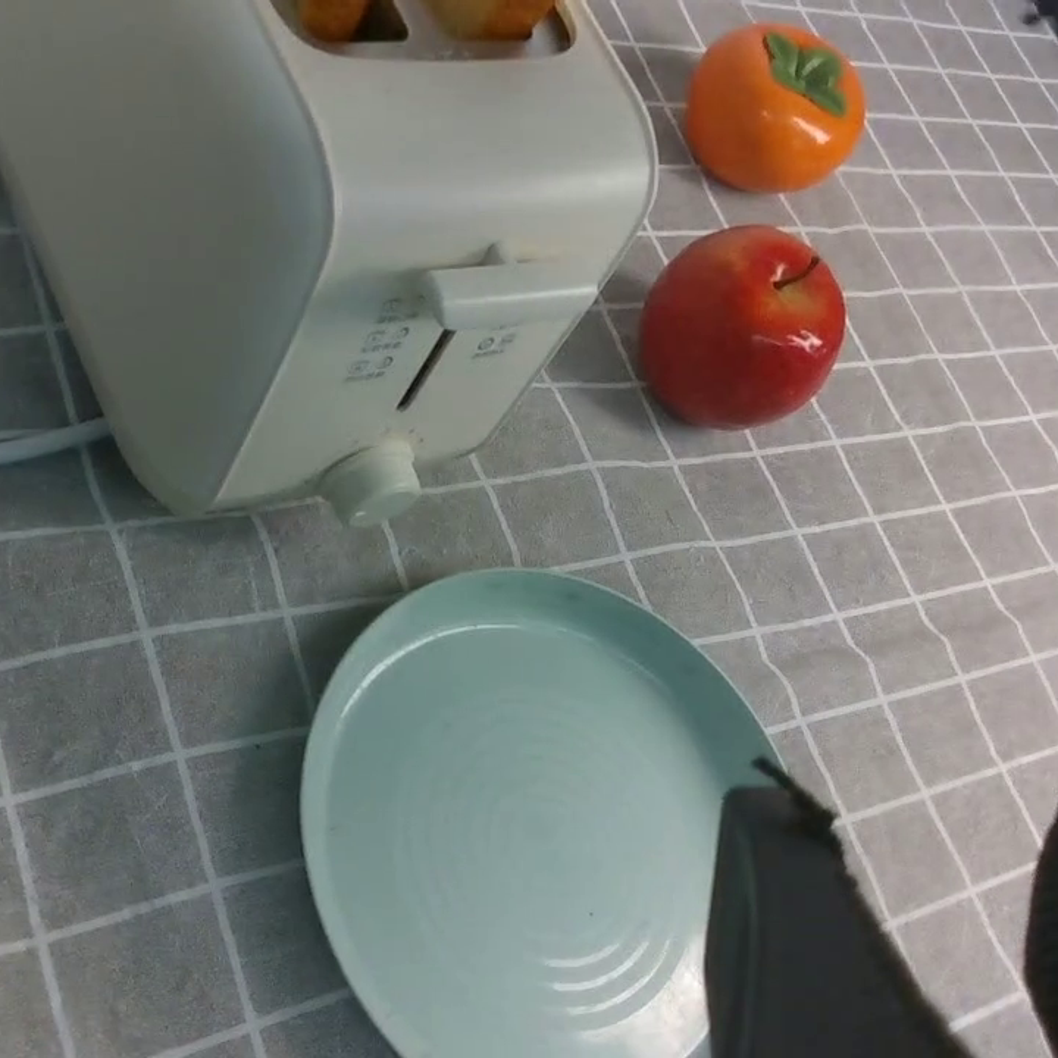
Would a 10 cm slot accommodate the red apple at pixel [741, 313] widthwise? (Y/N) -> Y
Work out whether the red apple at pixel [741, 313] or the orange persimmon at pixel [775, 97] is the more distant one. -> I'd go with the orange persimmon.
